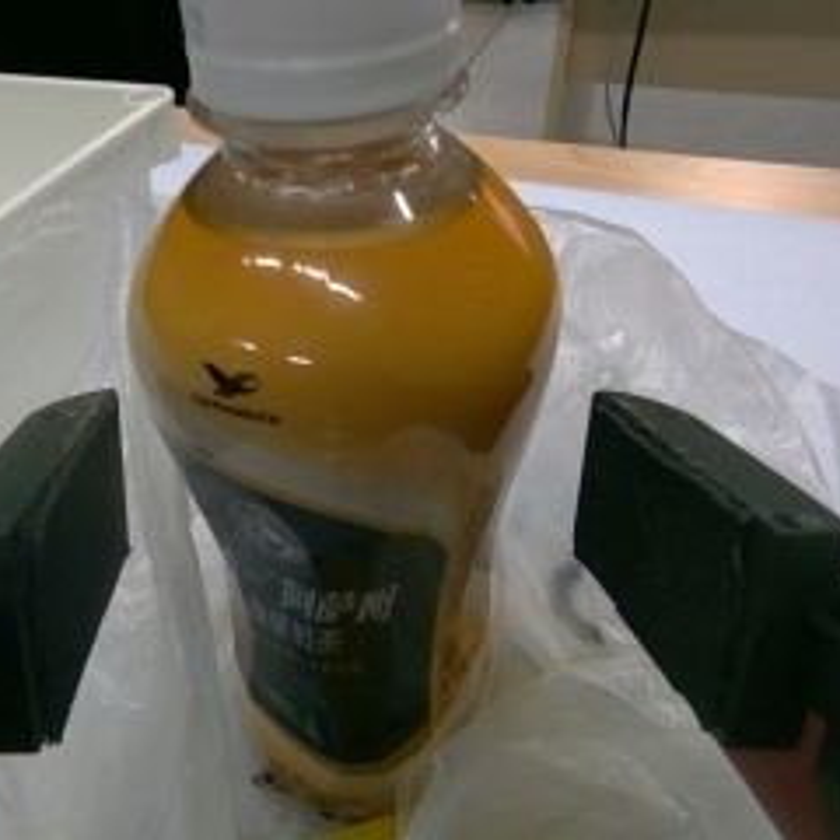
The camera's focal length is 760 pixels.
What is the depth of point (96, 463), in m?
0.090
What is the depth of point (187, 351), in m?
0.077
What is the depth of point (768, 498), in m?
0.072
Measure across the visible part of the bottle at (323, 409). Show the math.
Real size: about 4.3 cm
Endpoints: (152, 409), (537, 409)
Size in pixels = 537 - 152 = 385 px
